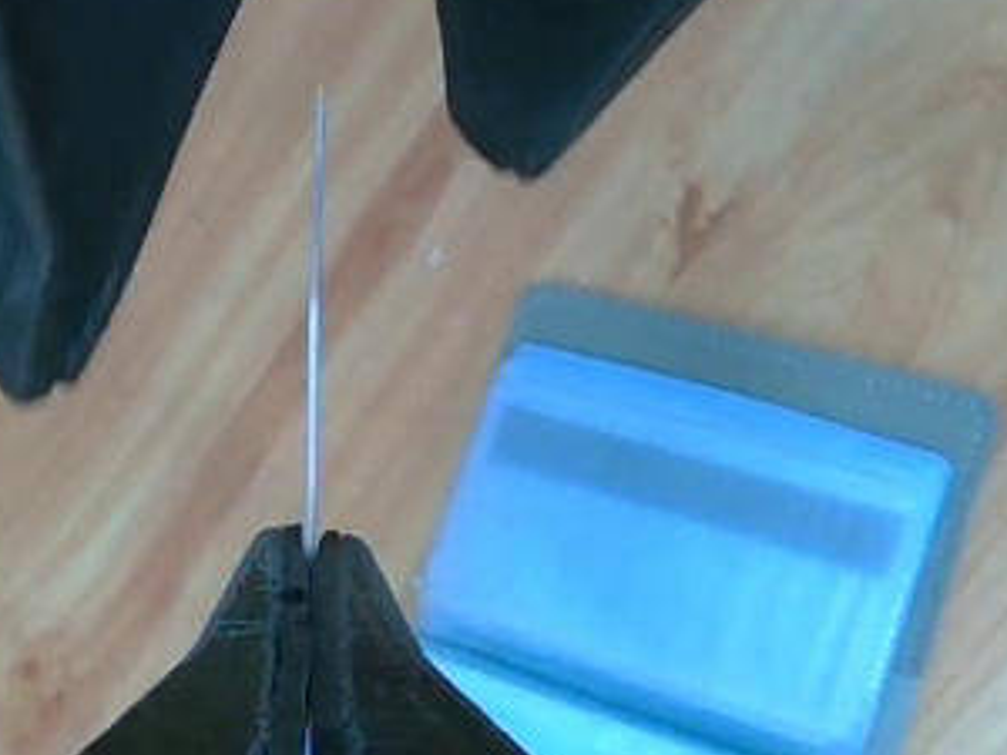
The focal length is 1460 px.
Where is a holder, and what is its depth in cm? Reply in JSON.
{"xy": [706, 582], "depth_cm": 29.5}
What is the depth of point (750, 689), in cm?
28.8
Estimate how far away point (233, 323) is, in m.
0.364
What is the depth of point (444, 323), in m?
0.342
